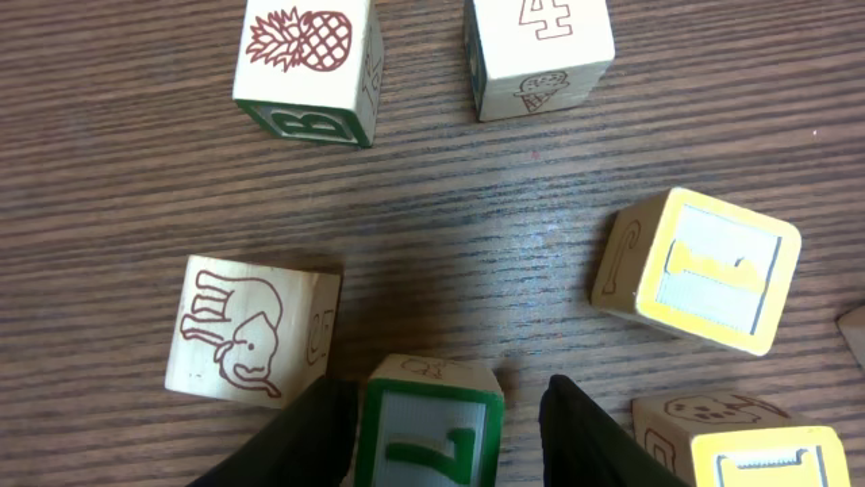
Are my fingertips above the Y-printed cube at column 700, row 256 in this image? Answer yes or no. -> No.
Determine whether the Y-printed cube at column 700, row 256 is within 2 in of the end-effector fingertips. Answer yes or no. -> No.
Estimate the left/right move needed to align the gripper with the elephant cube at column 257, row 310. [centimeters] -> Looks like 3.9 cm to the left.
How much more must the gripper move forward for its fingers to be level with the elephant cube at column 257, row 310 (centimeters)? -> 1.0 cm ahead.
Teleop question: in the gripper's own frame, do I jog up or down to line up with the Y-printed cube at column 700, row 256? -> Shift up.
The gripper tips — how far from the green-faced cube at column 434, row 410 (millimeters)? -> Roughly 7 mm.
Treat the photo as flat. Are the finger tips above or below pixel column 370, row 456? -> The finger tips appear above pixel column 370, row 456 in the photo.
